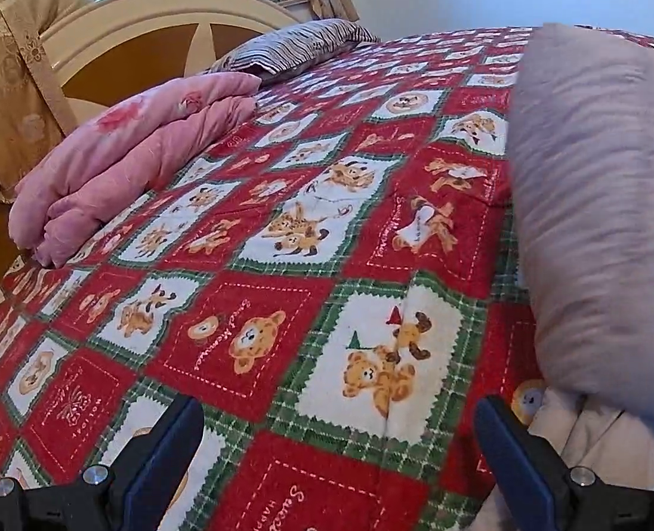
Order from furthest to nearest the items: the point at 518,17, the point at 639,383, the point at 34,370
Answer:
the point at 518,17 > the point at 34,370 > the point at 639,383

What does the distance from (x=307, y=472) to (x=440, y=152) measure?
0.851 feet

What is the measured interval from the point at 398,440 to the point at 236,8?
153.1 cm

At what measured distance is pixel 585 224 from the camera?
9.2cm

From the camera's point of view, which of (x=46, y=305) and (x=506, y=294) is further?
(x=46, y=305)

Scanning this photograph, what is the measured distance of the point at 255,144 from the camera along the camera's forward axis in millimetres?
524

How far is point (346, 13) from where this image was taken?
5.093 feet

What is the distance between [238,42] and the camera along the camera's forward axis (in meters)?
1.194

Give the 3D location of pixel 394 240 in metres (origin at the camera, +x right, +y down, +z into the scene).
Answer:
(0.039, -0.015, 0.213)

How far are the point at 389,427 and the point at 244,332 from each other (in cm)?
10.1

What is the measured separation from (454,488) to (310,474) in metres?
0.054

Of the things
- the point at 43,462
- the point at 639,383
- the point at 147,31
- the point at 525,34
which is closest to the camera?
the point at 639,383

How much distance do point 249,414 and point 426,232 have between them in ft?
0.437

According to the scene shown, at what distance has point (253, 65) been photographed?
3.143ft

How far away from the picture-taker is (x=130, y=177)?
1.673 ft

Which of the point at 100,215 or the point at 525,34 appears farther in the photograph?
the point at 525,34

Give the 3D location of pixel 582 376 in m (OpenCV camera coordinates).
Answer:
(0.077, 0.032, 0.088)

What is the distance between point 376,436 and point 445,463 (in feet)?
0.093

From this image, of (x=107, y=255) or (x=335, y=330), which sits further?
(x=107, y=255)

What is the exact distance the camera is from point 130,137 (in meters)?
0.530

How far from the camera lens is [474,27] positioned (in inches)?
61.14

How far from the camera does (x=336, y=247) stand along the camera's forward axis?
22.8 centimetres

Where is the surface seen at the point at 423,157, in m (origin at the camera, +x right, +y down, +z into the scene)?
(0.079, -0.089, 0.287)
